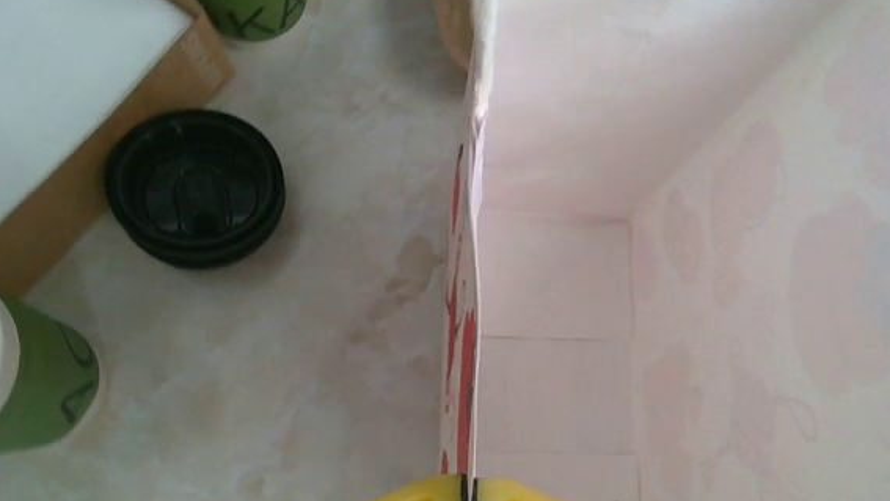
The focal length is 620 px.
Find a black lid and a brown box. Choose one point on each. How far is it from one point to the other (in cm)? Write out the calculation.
Black lid: pixel (195, 178), depth ≈ 34.6 cm
Brown box: pixel (52, 217), depth ≈ 32.3 cm
Offset in the image plane ≈ 7.1 cm
Depth offset = 34.6 − 32.3 = 2.3 cm
Distance = √(offset in the image plane² + depth offset²) = √(7.1² + 2.3²) = 7.5 cm
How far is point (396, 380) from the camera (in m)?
0.35
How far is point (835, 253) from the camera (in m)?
0.19
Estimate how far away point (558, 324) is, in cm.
34.5
